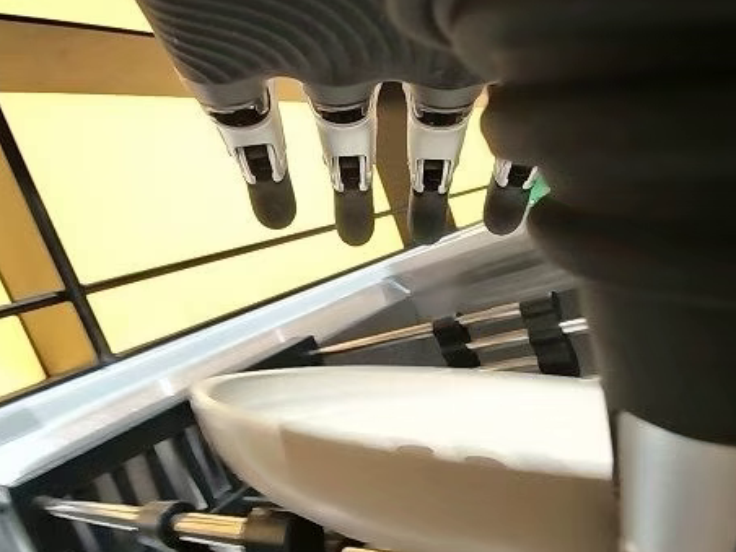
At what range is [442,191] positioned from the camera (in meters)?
0.17

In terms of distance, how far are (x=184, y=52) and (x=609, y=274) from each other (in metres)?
0.07

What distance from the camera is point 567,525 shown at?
0.08 m

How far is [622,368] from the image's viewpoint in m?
0.06

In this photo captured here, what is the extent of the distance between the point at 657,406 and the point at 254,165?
0.398ft

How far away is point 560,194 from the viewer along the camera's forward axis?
0.201ft

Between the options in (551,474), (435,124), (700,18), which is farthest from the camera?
(435,124)

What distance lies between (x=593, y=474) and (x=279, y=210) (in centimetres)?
11.9

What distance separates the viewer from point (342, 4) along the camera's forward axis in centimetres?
7.5

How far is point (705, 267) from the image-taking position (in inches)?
2.07

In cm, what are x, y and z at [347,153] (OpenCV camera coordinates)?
(-0.6, -3.6, 15.9)

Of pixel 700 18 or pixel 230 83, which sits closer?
pixel 700 18

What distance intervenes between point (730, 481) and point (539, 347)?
0.21 metres

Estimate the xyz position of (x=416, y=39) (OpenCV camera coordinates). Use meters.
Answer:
(0.007, -0.033, 0.075)

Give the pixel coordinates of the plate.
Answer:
(396, 456)

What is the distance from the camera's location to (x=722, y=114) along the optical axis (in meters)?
0.05

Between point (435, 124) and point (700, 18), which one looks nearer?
point (700, 18)

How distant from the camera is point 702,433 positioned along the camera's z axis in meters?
0.06
